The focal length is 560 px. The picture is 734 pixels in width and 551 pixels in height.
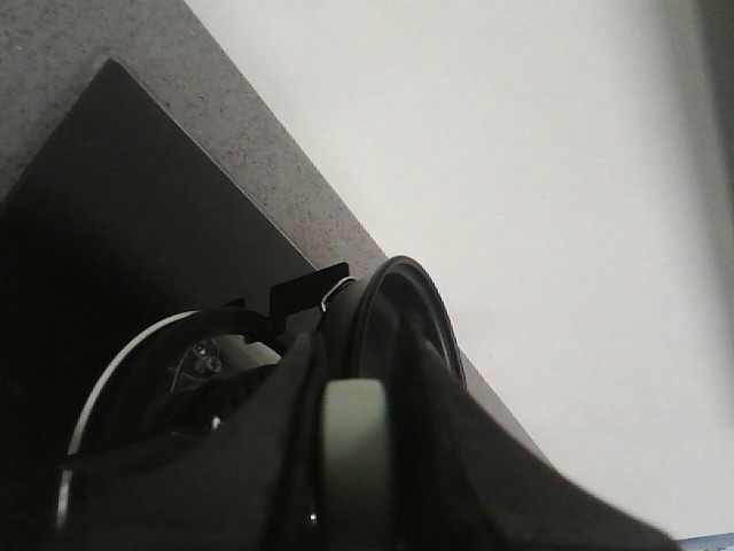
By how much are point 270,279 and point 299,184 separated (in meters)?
0.102

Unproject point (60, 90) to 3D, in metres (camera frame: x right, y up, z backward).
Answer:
(-0.138, 0.072, -0.255)

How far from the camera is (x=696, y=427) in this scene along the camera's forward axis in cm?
72.1

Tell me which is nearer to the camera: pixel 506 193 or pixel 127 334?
pixel 127 334

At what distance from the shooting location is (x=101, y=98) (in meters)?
0.272

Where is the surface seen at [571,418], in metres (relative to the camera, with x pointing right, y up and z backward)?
(0.263, -0.217, -0.730)

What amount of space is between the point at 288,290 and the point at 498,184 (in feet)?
0.739

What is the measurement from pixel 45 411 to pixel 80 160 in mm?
109

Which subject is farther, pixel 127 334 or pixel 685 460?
pixel 685 460

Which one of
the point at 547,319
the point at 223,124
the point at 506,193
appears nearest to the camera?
the point at 223,124

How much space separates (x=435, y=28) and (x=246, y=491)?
1.154 feet

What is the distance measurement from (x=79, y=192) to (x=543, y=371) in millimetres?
550

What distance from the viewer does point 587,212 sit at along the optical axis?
18.57 inches

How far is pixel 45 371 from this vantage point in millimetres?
203

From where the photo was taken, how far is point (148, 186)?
0.281 meters

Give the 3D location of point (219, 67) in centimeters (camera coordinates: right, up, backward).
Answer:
(-9.9, 12.2, -37.8)

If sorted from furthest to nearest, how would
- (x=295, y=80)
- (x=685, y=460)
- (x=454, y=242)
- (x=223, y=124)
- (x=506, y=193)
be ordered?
(x=685, y=460), (x=454, y=242), (x=506, y=193), (x=295, y=80), (x=223, y=124)

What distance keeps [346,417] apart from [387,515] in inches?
0.65

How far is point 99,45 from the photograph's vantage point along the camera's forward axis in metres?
0.286

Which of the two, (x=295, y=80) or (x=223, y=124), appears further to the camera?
(x=295, y=80)

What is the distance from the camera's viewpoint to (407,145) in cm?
43.5

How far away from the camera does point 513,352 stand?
24.87 inches

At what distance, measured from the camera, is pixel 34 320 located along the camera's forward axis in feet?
0.677
